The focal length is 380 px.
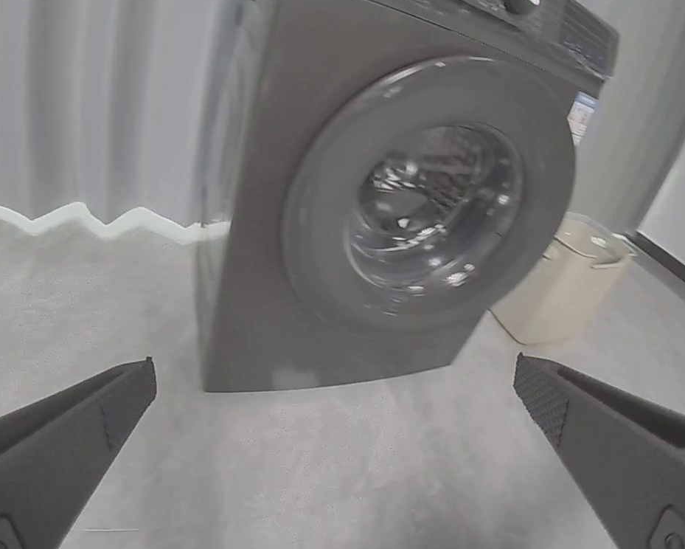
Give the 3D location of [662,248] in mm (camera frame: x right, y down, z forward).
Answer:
(2153, -49, 2167)

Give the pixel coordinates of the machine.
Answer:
[400,150]

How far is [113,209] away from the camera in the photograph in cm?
94.0

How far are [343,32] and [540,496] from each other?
939 millimetres

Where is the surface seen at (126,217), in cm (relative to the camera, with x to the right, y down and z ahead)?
(-61.3, -13.8, 98.8)

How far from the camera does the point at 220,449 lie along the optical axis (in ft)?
2.159

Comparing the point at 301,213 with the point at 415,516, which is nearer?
the point at 301,213

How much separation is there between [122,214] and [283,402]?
678 mm

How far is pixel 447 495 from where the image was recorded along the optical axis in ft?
2.332

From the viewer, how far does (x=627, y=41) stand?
3.880 ft

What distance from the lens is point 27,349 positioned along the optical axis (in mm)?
632

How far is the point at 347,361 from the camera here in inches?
30.89

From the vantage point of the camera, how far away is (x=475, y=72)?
405 millimetres

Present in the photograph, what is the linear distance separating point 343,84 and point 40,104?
31.25 inches

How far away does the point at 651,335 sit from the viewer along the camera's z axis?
1.416 metres

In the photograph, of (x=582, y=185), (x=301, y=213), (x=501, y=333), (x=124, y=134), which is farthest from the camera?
(x=582, y=185)

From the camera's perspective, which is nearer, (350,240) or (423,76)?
(423,76)

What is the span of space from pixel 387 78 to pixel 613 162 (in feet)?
6.250
